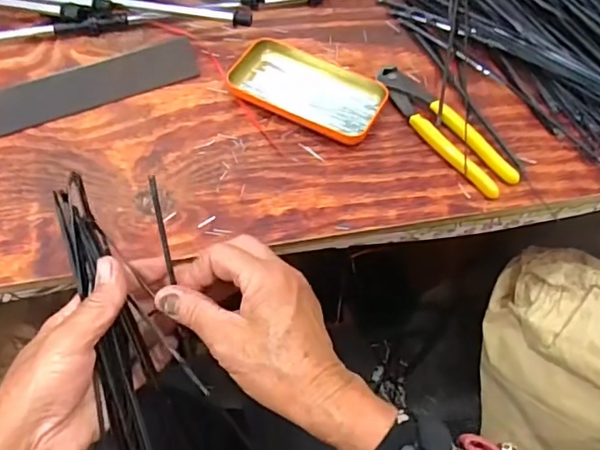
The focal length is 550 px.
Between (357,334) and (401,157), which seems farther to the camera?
(357,334)

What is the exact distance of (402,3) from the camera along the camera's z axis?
0.620 m

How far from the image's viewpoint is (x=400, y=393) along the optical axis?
114.8 cm

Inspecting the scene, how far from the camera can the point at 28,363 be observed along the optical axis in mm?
309

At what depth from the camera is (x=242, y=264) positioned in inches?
13.22

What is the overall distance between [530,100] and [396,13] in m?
0.178

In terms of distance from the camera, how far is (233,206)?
46.7 centimetres

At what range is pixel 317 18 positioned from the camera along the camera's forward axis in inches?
23.98

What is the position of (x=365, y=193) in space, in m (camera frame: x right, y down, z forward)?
(0.058, -0.028, 0.486)

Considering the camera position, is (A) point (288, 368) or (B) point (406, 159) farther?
(B) point (406, 159)

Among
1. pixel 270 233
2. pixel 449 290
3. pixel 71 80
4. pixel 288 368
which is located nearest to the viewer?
pixel 288 368

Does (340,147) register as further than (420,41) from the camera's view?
No

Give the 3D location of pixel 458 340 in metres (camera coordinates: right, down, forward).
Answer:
(0.356, 0.260, 1.231)

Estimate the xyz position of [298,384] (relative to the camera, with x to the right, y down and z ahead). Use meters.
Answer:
(-0.001, 0.090, 0.308)

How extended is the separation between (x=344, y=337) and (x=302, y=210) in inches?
32.51

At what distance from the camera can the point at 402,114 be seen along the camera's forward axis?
53.1cm

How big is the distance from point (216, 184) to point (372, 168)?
0.467 ft

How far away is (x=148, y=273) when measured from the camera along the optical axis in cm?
36.7

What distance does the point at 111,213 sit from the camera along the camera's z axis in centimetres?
45.8

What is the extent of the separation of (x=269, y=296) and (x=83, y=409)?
13.6 cm

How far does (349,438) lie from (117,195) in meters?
0.286

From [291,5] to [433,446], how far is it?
0.492 m

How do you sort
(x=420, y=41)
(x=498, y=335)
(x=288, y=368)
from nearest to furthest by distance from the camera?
(x=288, y=368)
(x=420, y=41)
(x=498, y=335)
